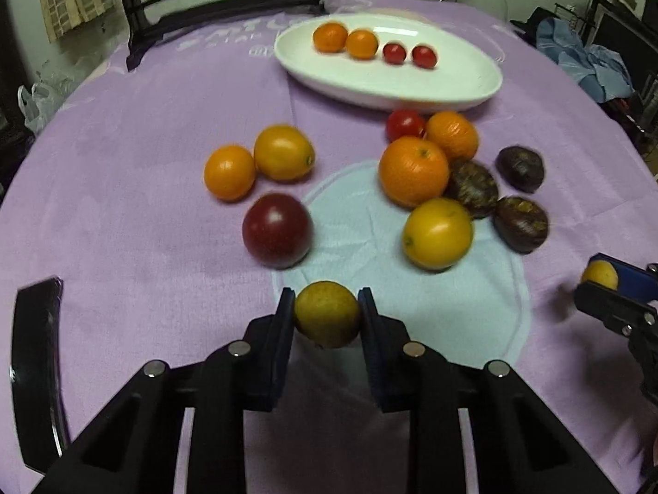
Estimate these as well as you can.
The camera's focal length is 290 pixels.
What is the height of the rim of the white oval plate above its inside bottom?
0.03 m
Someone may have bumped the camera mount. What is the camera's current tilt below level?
62°
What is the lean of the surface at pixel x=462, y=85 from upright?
80°
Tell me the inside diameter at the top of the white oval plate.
0.24 m
